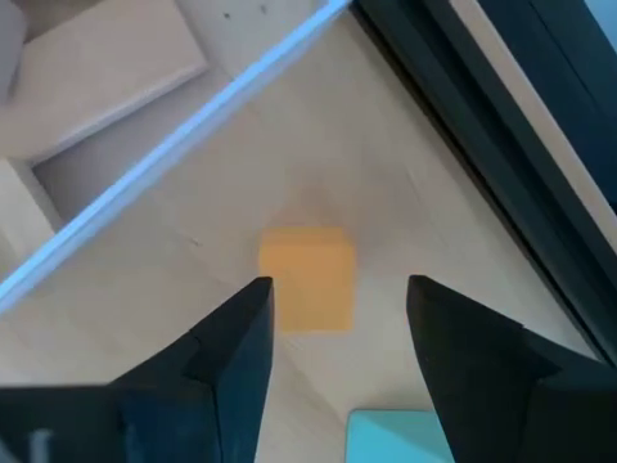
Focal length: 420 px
1. depth from camera for the spot at pixel <244, 25>
Give it in inches.
5.3 in
2. Please report the distance between the lens and the orange block at pixel <307, 278>. Give it in inches.
5.3 in
3. Range to the spot at pixel <262, 82>, in inches?
5.6 in
4. what's the gap in depth from the spot at pixel <147, 81> to the spot at pixel <432, 197>
Give it in inches.
1.0 in
5. camera to the spot at pixel <229, 395> distance pls
Give it in inches.
2.6 in
6. What's the distance from my viewpoint to the spot at pixel <88, 113>, in inches?
5.0 in
7. How far do you reckon the spot at pixel <118, 86> is from the orange block at pixel <307, 278>, in inches?
3.3 in
8. The spot at pixel <118, 86> — depth, in inches?
5.0 in
